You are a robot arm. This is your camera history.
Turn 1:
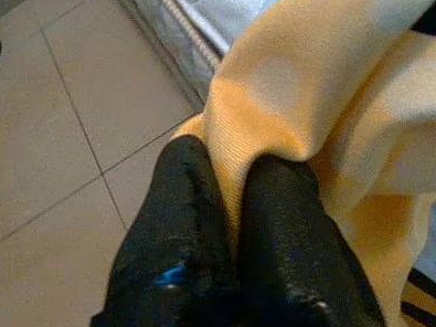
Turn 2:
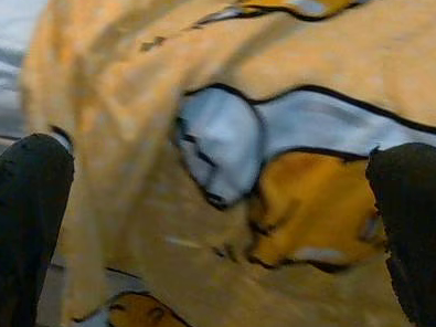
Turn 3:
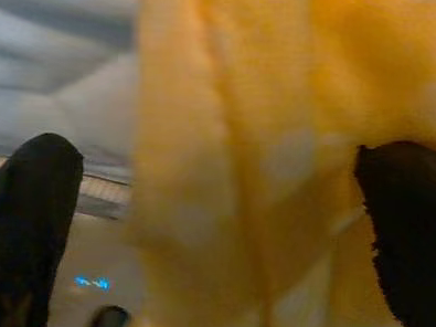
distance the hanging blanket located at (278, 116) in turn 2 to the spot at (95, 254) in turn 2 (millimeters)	226
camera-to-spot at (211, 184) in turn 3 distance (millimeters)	93
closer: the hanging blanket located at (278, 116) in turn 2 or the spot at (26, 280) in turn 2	spot at (26, 280) in turn 2
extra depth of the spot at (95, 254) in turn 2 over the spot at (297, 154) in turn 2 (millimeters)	59
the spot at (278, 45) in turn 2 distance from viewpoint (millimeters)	406
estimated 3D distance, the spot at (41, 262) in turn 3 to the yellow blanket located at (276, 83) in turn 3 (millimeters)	50
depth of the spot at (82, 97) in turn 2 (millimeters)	415
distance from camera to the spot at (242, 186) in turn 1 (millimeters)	76
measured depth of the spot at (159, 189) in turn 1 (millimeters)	71
